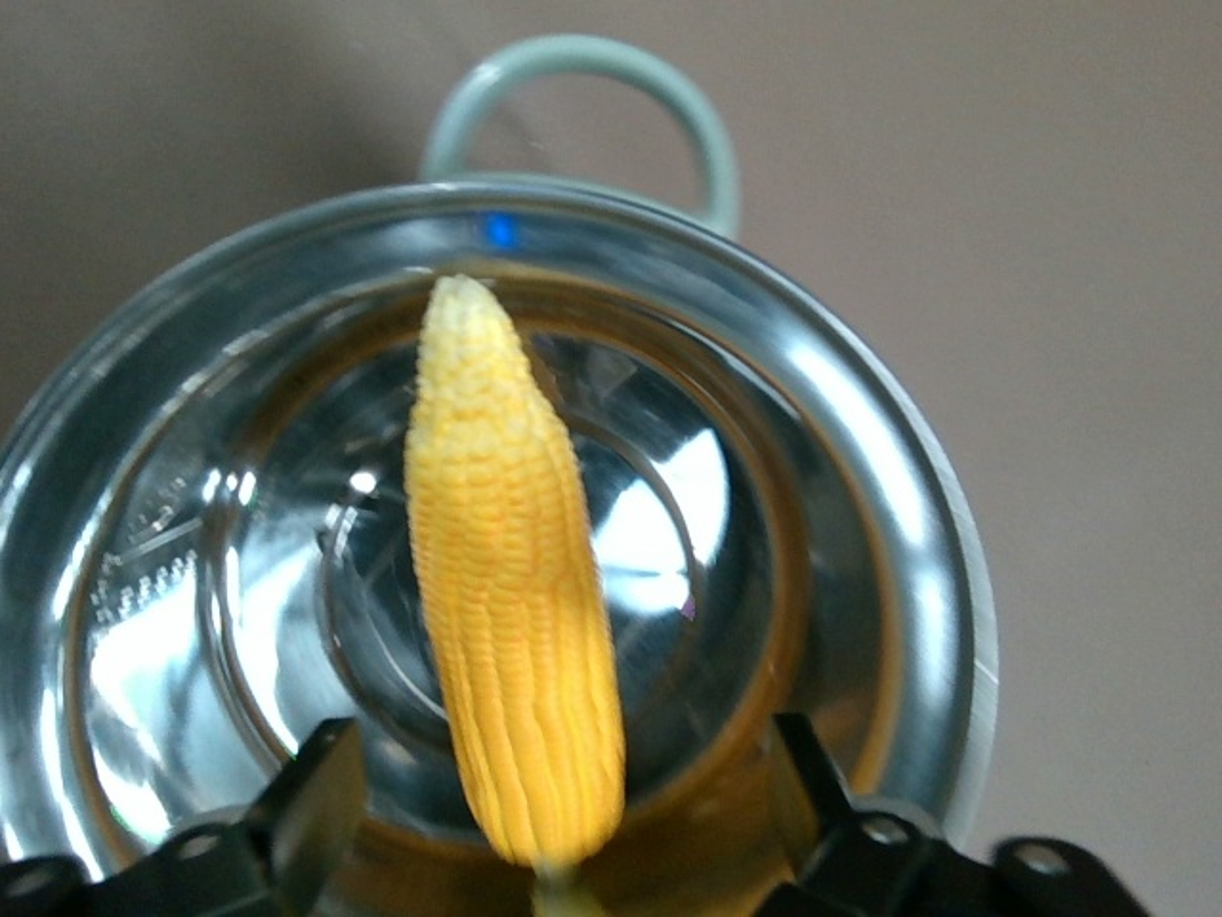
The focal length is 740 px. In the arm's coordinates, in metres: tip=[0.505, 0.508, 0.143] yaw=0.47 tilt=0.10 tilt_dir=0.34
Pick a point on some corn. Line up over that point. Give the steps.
Corn: at (516, 616)
Where the gripper would land: (564, 704)
Error right in the picture ≈ -0.011 m
Error up in the picture ≈ 0.023 m
Picture right, in the arm's axes = (cos(yaw), sin(yaw)) = (cos(0.47), sin(0.47)) = (0.892, 0.453)
Picture up, in the arm's axes = (-sin(yaw), cos(yaw)) = (-0.453, 0.892)
Move = error right × picture right + error up × picture up = -0.011 × (0.892, 0.453) + 0.023 × (-0.453, 0.892) = (-0.020, 0.016) m
Target = tip + move = (0.505, 0.508) + (-0.020, 0.016) = (0.485, 0.524) m
Length of the move = √((-0.020)² + 0.016²) = 0.026 m
Lined up to begin with (within 0.02 m)? 0.026 ≥ 0.02, so no
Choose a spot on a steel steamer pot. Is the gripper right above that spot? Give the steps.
Steel steamer pot: at (210, 597)
Where the gripper would land: (564, 704)
Error right in the picture ≈ -0.096 m
Error up in the picture ≈ 0.018 m
Picture right, in the arm's axes = (cos(yaw), sin(yaw)) = (cos(0.47), sin(0.47)) = (0.892, 0.453)
Picture up, in the arm's axes = (-sin(yaw), cos(yaw)) = (-0.453, 0.892)
Move = error right × picture right + error up × picture up = -0.096 × (0.892, 0.453) + 0.018 × (-0.453, 0.892) = (-0.094, -0.027) m
Target = tip + move = (0.505, 0.508) + (-0.094, -0.027) = (0.411, 0.481) m
Length of the move = √((-0.094)² + (-0.027)²) = 0.098 m
Lined up (within 0.02 m)? 0.098 ≥ 0.02, so no
